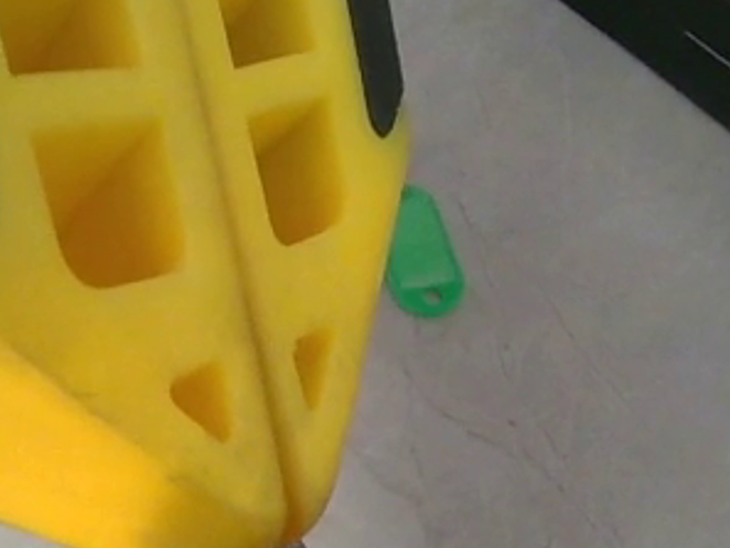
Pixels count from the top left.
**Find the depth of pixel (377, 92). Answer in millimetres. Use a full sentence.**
From the look of it, pixel (377, 92) is 85 mm from the camera.

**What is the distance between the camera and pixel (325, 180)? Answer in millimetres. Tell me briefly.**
The distance from the camera to pixel (325, 180) is 80 mm.

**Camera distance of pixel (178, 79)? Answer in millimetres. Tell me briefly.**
Pixel (178, 79) is at a depth of 66 mm.

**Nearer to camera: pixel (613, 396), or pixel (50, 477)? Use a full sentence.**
Between pixel (613, 396) and pixel (50, 477), the one closer to the camera is pixel (50, 477).

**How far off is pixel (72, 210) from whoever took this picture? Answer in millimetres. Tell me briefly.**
Looking through the camera, pixel (72, 210) is about 65 mm away.

